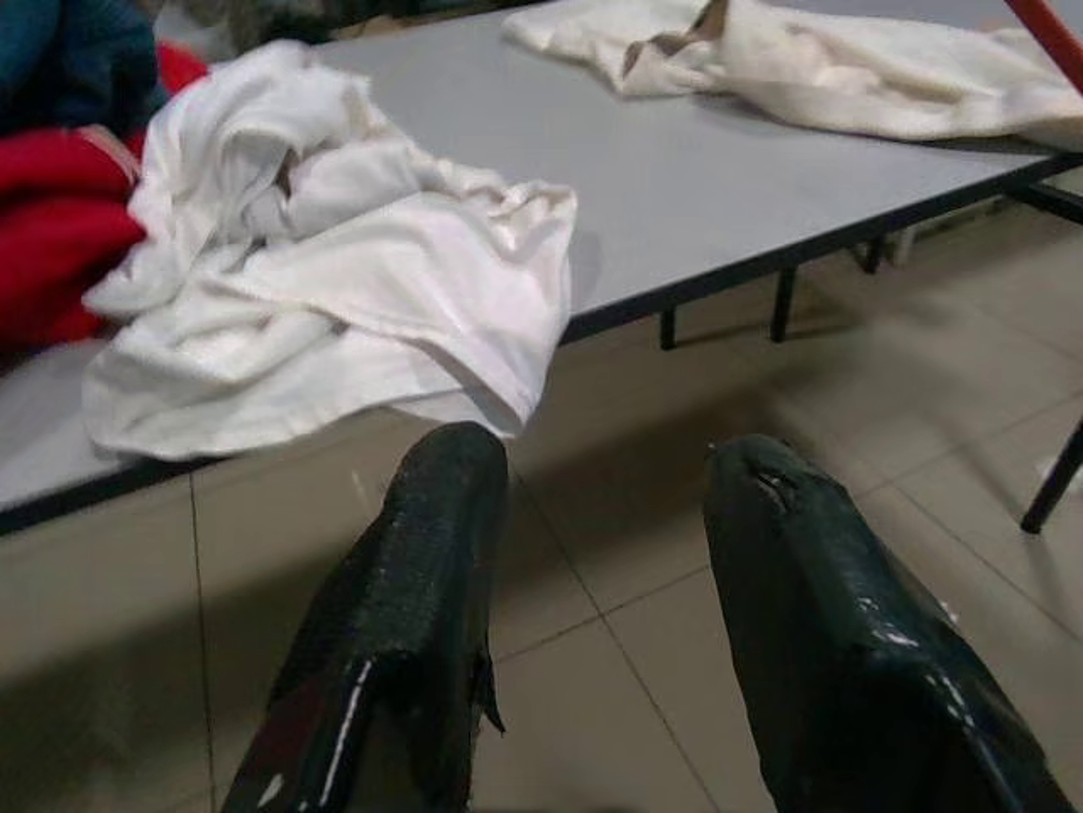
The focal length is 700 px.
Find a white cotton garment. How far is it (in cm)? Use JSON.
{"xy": [325, 271], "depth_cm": 34.4}
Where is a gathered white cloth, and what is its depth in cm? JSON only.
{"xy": [907, 80], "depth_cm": 49.9}
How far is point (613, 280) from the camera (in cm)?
36.3
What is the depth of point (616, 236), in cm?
39.9
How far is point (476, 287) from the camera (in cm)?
33.4
